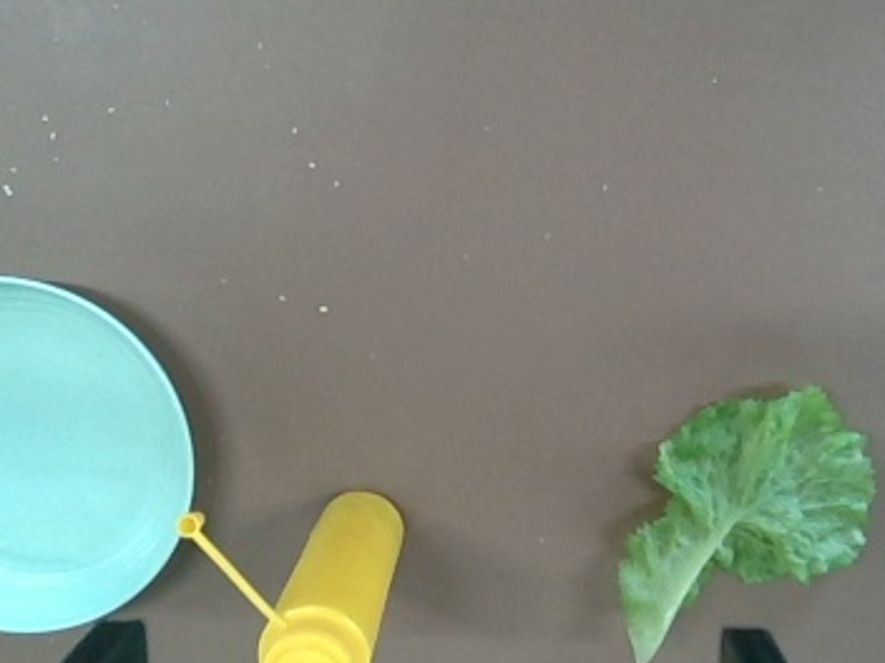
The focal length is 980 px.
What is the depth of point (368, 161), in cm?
51.0
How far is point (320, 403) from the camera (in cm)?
53.3
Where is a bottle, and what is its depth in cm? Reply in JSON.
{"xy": [318, 641], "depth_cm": 39.5}
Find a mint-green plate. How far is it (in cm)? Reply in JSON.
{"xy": [6, 435], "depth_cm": 53.2}
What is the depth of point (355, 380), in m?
0.53
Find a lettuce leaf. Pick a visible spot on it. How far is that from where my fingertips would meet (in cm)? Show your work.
Where the fingertips would meet: pixel (442, 649), depth: about 16.4 cm
Lettuce leaf: pixel (765, 478), depth: about 52.1 cm
Forward = object depth - fingertip depth = 52.1 - 16.4 = 35.7 cm
Right of the fingertips: about 14.9 cm
Down from the fingertips: about 3.8 cm
Total distance = sqrt(forward^2 + right^2 + down^2) = sqrt(35.7^2 + 14.9^2 + 3.8^2) = 38.9 cm
